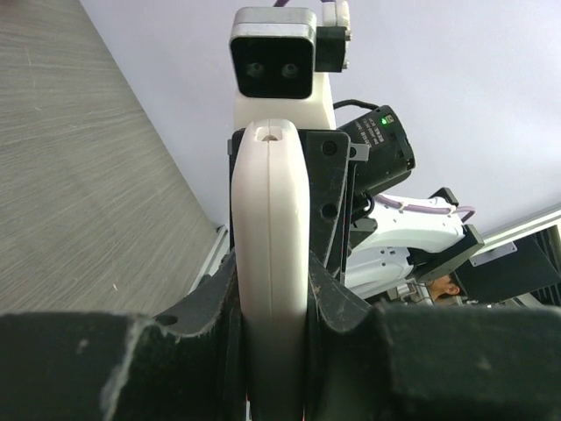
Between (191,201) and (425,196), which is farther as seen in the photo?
(425,196)

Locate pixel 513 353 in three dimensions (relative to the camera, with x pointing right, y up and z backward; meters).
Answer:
(0.023, -0.014, -0.033)

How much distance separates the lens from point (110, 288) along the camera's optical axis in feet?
1.30

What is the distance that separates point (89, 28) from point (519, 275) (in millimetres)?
1104

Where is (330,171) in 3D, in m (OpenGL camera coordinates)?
(0.024, 0.020, -0.172)

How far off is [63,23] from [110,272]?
0.41 metres

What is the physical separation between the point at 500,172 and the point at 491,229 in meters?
0.13

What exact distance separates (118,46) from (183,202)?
0.33m

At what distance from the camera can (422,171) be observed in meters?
0.74

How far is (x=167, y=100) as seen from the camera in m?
0.70

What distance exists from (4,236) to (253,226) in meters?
0.33

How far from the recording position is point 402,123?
705 millimetres

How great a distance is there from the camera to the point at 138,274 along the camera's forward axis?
0.46m

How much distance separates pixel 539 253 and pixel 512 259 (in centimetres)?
6.2

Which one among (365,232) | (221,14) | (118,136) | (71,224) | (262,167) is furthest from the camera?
(221,14)

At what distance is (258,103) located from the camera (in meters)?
0.19

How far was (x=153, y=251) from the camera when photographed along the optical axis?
0.51 metres

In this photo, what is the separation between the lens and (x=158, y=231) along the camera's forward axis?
1.781 ft

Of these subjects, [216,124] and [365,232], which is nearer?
[365,232]

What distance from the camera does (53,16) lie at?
51.7 cm

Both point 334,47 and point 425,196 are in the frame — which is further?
point 425,196

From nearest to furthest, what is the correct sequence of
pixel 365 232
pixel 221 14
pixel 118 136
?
1. pixel 365 232
2. pixel 118 136
3. pixel 221 14

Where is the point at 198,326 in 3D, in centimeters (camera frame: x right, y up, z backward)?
(-1.7, -2.3, -7.0)
